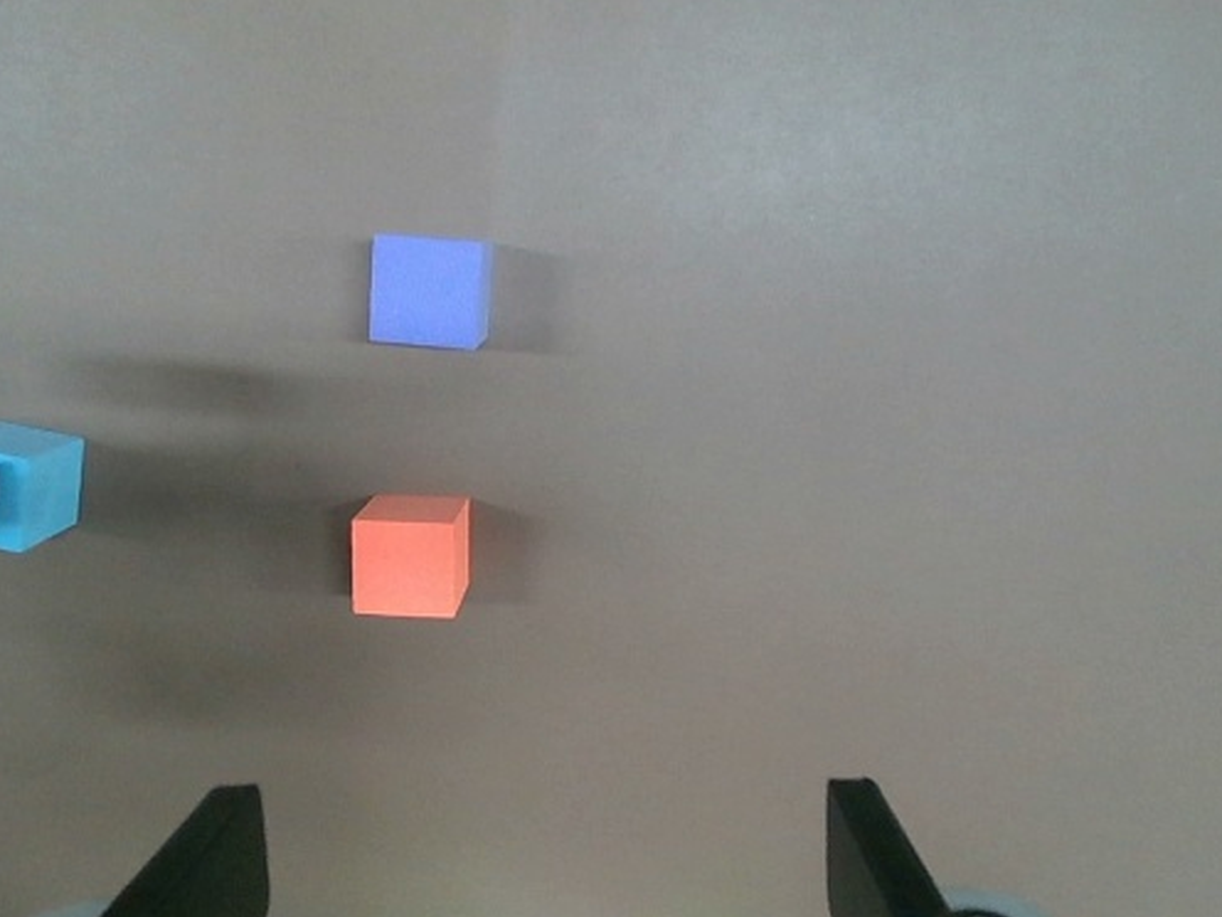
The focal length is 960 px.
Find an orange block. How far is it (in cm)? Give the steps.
Pixel: (410, 538)
Edge pixels: (411, 496), (411, 615)
Size in pixels = 615 − 496 = 119 px
Real size ≈ 7.6 cm
Depth = focal length × real size ÷ size in pixels = 960 × 7.6 ÷ 119 = 61.3 cm
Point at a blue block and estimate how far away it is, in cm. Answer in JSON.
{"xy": [38, 464], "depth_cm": 57.1}
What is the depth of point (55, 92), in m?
0.575
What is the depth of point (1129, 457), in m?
0.616
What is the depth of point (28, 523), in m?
0.572
